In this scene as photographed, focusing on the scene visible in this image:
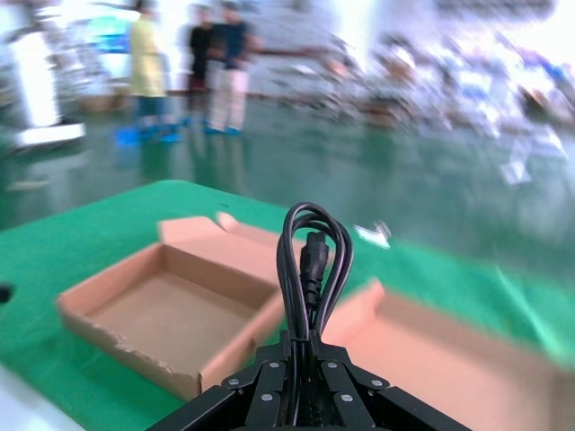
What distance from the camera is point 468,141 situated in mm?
3950

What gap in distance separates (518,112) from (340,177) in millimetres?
2363

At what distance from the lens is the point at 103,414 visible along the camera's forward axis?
37.3 centimetres

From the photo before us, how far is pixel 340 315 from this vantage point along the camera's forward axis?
46.5 cm

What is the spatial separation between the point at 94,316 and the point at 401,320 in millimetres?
441

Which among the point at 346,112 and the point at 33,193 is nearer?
the point at 33,193

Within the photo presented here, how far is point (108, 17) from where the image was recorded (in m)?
4.073

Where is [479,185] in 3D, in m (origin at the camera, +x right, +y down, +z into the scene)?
(1.547, -0.257, 2.849)

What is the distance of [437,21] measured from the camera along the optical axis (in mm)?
3878

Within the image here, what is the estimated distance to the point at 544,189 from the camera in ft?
9.270

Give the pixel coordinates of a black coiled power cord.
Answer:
(310, 268)

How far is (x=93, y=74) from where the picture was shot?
4.150 metres

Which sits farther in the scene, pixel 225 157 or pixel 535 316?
pixel 225 157

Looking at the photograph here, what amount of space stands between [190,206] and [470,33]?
4.146 metres

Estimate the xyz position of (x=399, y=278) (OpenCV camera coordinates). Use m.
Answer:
(0.189, 0.107, 0.605)

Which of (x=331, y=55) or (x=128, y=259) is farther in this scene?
(x=331, y=55)

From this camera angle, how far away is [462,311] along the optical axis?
20.94 inches

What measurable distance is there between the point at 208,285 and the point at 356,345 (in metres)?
0.248
